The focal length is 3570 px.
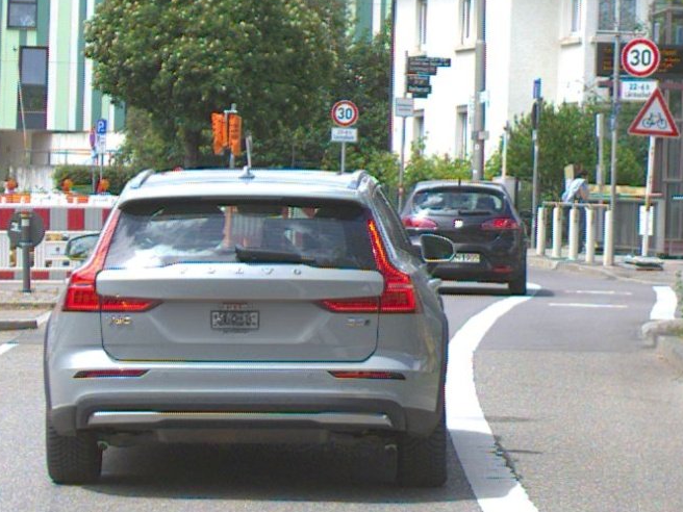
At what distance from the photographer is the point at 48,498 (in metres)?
16.0

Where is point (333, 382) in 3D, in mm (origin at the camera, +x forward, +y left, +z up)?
(15332, 32, -540)

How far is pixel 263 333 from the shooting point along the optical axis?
1547cm

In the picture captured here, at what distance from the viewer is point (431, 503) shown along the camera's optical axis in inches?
631

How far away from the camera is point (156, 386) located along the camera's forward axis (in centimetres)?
1536

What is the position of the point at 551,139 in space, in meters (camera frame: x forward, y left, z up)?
(78.35, -4.60, 2.54)

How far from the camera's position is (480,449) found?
1892cm

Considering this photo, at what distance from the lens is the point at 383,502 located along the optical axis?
1606 centimetres

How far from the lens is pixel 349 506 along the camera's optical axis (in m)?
15.7

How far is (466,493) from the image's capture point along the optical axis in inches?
636

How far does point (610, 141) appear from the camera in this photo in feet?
256

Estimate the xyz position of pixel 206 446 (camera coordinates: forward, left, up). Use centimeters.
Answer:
(1570, 60, -84)
